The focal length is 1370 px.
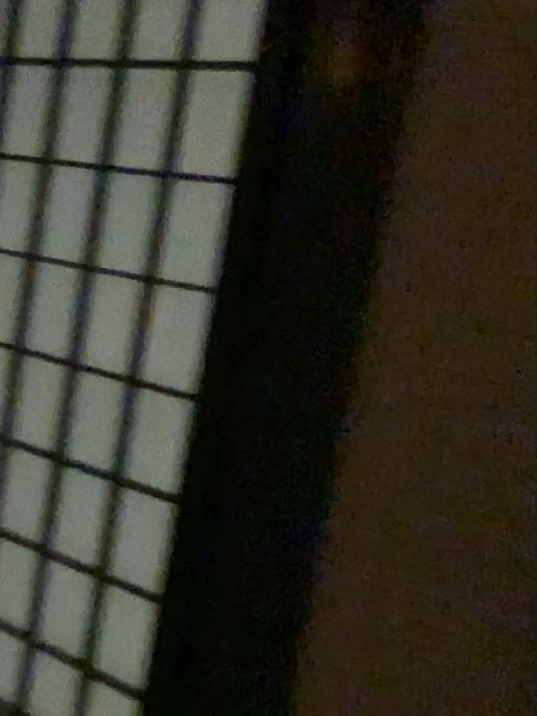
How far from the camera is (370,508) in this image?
0.73 meters

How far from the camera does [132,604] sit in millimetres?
1338

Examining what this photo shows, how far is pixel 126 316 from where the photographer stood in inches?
54.6

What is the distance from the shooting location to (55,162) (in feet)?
4.87

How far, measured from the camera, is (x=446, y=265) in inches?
28.0

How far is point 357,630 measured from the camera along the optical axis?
2.35 ft

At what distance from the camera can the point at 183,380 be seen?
128cm

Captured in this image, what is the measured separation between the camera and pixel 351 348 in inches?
43.1
